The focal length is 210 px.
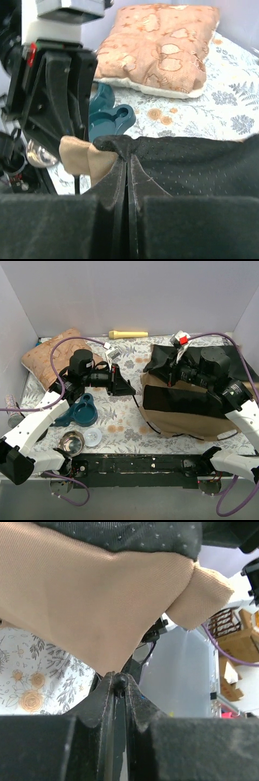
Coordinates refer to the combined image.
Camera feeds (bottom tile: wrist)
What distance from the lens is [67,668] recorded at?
45.7 centimetres

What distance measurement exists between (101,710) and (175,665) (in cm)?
69.8

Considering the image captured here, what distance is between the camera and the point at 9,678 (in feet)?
1.217

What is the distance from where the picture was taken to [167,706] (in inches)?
25.79

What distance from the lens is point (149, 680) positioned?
0.634 metres

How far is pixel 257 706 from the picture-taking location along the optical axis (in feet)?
6.653

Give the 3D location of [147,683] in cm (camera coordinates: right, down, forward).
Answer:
(5.3, 9.4, 62.4)

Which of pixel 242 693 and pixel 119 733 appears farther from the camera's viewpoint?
pixel 242 693

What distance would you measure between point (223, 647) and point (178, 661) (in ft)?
5.547

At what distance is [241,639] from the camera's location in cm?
212.0

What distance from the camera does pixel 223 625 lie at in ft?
8.399

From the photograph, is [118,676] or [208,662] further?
[208,662]

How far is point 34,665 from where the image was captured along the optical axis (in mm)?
410

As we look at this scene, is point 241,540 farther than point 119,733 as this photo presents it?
No

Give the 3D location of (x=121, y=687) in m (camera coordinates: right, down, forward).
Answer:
(-0.005, 0.022, 0.126)

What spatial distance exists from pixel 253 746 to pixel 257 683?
8.141 ft

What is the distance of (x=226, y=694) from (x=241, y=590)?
5.762ft

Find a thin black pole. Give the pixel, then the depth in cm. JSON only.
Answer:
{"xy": [121, 680], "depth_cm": 12.8}
